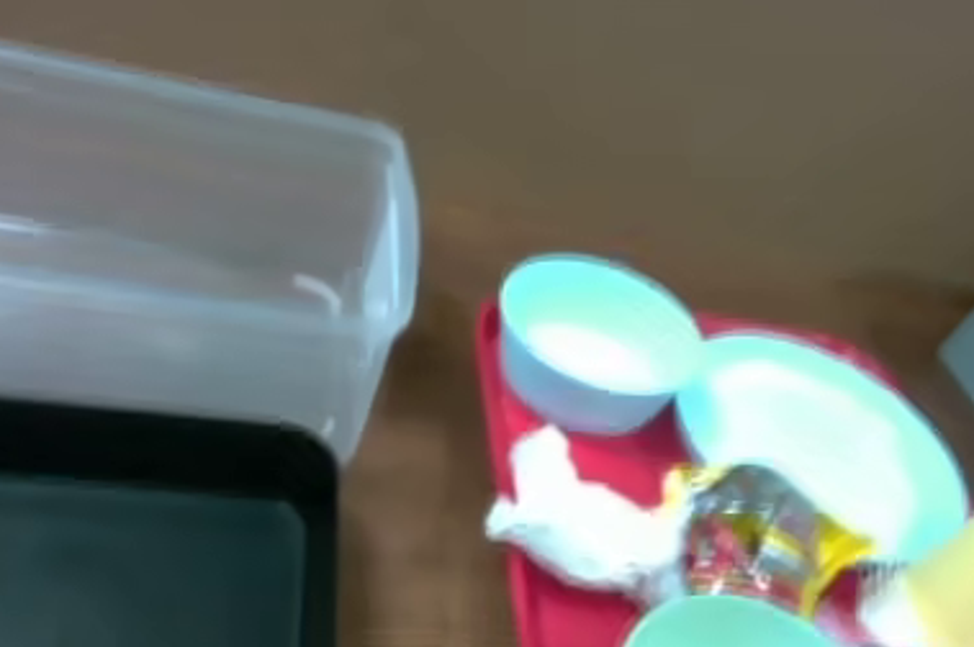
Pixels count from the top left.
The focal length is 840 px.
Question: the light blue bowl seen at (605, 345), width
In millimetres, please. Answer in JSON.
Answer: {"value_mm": 114}

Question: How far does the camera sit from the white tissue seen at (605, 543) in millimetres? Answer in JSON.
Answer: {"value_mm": 362}

